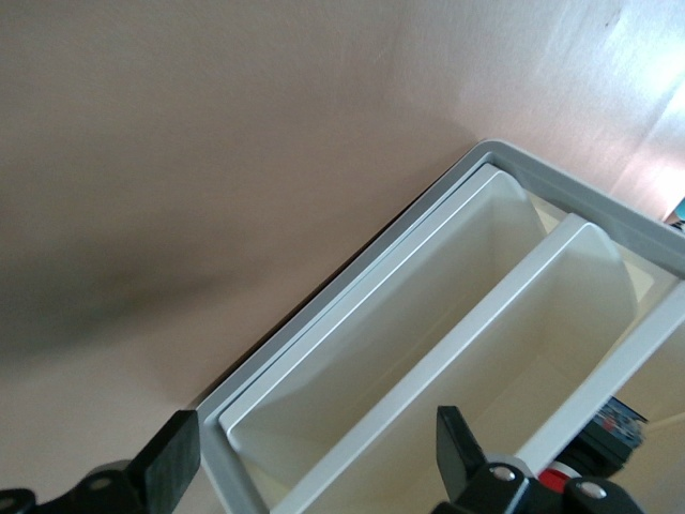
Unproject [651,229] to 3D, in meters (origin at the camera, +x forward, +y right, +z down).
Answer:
(0.225, 0.167, -0.018)

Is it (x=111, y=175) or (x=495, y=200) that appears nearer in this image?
(x=111, y=175)

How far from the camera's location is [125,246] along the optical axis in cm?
17.2

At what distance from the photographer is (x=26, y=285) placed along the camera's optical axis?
0.16 meters

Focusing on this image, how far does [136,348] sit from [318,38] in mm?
172

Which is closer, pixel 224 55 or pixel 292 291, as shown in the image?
pixel 224 55

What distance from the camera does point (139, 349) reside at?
215 mm

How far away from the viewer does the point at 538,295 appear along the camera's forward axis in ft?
0.93

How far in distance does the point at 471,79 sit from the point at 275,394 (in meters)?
0.23

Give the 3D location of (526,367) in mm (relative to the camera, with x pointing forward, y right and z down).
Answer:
(481, 210, 124)

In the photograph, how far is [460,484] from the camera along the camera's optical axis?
116 millimetres

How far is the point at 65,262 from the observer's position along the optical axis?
6.32 inches

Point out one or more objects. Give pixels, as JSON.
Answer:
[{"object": "bottom drawer", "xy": [429, 344]}]

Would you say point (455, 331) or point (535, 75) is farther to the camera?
point (535, 75)

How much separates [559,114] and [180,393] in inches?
13.71

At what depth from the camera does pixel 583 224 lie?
0.808ft

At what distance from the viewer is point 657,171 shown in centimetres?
60.5
